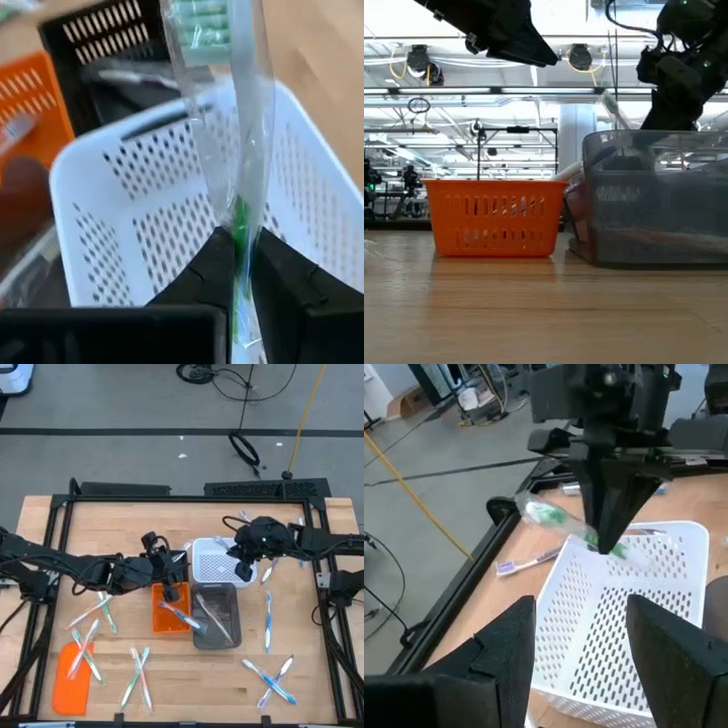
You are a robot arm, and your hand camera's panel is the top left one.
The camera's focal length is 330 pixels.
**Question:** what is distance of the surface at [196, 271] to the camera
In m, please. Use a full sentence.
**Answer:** From the viewpoint of this photo, the surface at [196, 271] is 0.072 m away.

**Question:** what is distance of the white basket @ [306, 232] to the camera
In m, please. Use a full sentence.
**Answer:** From the viewpoint of this photo, the white basket @ [306, 232] is 0.226 m away.

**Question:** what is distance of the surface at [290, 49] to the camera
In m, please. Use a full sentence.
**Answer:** From the viewpoint of this photo, the surface at [290, 49] is 0.311 m away.

